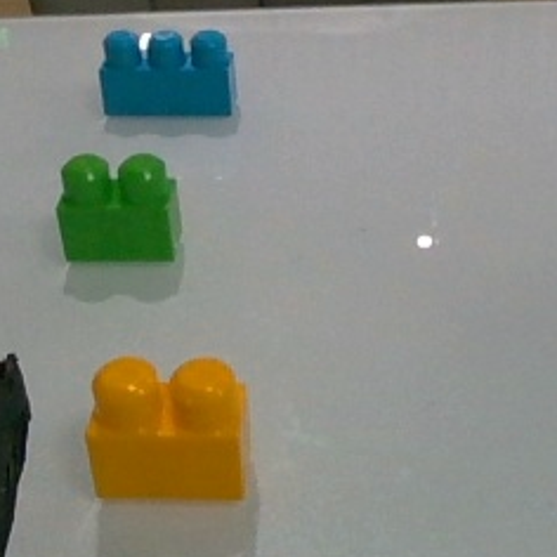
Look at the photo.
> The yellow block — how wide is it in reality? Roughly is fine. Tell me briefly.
Approximately 7 cm.
